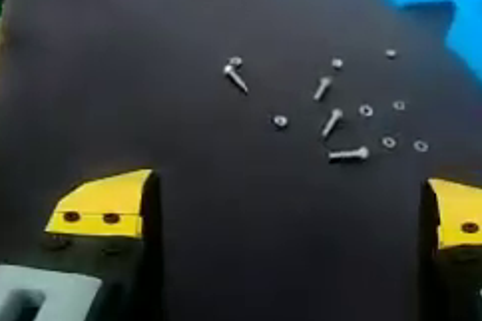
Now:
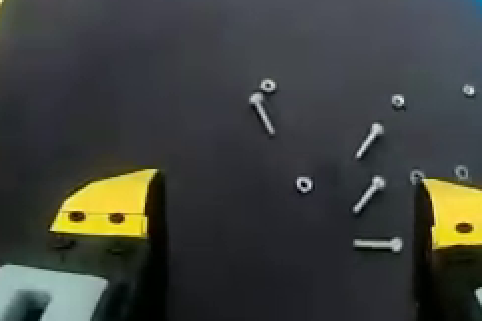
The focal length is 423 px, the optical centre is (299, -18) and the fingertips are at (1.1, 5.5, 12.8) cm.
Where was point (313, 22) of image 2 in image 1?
[258, 21]
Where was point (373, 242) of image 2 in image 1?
[344, 152]
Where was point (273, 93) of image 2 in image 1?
[240, 66]
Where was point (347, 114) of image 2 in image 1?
[300, 75]
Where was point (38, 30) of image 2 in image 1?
[33, 63]
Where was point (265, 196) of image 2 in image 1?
[247, 142]
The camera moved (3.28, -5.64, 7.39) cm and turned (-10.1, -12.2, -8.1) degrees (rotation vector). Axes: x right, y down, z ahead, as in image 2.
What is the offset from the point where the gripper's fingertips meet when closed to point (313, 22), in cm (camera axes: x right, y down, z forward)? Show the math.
Same point in image 1: (258, 21)
Lens distortion: small
With the camera's turn undone = (258, 21) rotated by (10.1, 12.2, 8.1) degrees = (349, -54)
Shift in y = -54 − 22 = -76 px
Pixels from centre = -54 − (-18) = -36 px
Depth = (focal length × move down − pixels from centre × move ahead) ÷ shift = (423 × (-5.64) − (-36) × 7.39) ÷ (-76) = (-2385.72 − (-266.04)) ÷ (-76) = -2119.68 ÷ (-76) = 27.9 cm
Right of the camera = (x − centre x) × depth ÷ focal length = (313 − 299) × 27.9 ÷ 423 = 0.9 cm
Down from the camera = (y − centre y) × depth ÷ focal length = (22 − (-18)) × 27.9 ÷ 423 = 2.6 cm
Offset = (right, down, depth) − fingertips = (0.9, 2.6, 27.9) − (1.1, 5.5, 12.8) = (-0.2, -2.9, 15.1) cm
Between the fingers? no
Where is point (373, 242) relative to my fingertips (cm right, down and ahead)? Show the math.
Same point in image 1: (344, 152)
Lens distortion: too large to triangulate
Depth ≈ 17.7 cm
Right of the camera ≈ 3.6 cm
Down from the camera ≈ 12.7 cm
Offset = (right, down, depth) − fingertips = (3.6, 12.7, 17.7) − (1.1, 5.5, 12.8) = (2.5, 7.2, 4.9) cm
Between the fingers? no
